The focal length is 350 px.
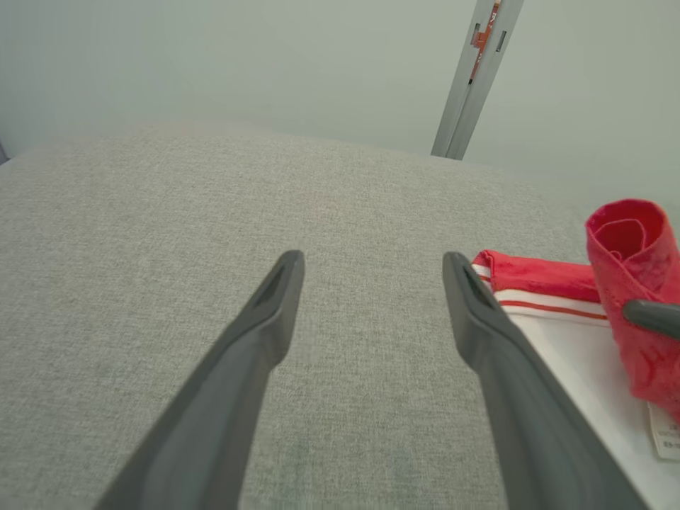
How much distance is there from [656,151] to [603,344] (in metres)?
0.76

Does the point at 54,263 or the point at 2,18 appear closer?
the point at 54,263

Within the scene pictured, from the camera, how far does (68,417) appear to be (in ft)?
0.54

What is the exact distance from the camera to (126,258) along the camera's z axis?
236 millimetres

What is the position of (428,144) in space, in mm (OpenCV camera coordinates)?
(196, -245, 729)

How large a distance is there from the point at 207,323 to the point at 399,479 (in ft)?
0.43

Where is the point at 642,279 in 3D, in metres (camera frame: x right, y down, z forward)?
(0.146, 0.012, 0.151)

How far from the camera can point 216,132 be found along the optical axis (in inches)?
15.97

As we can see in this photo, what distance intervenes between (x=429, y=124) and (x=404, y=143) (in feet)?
0.21

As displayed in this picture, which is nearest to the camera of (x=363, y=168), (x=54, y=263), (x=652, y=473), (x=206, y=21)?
(x=652, y=473)

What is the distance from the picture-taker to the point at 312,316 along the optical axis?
0.22 m

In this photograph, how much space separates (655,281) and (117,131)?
0.49 m

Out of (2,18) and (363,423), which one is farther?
(2,18)

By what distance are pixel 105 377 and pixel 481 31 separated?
724 millimetres

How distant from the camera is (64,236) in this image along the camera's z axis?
247 mm

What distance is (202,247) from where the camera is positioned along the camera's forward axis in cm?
25.0

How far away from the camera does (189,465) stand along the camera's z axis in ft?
0.19

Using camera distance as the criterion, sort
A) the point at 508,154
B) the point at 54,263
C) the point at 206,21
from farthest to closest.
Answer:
the point at 508,154
the point at 206,21
the point at 54,263

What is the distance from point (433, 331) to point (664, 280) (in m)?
0.12

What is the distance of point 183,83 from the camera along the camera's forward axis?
685mm

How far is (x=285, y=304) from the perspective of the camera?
8.7 cm

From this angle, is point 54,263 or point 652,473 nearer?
point 652,473

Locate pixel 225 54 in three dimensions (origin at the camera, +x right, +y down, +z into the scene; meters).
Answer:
(-0.216, -0.383, 0.644)
